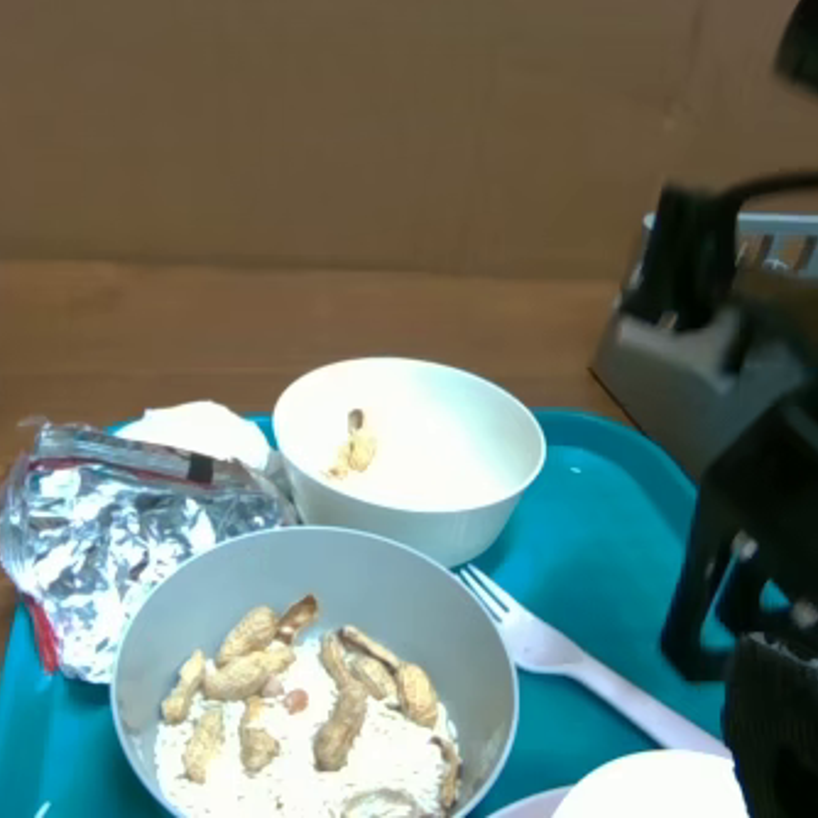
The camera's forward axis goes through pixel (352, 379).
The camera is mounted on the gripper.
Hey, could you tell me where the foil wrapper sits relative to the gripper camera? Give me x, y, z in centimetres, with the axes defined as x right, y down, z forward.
(-8.5, 4.7, 29.0)
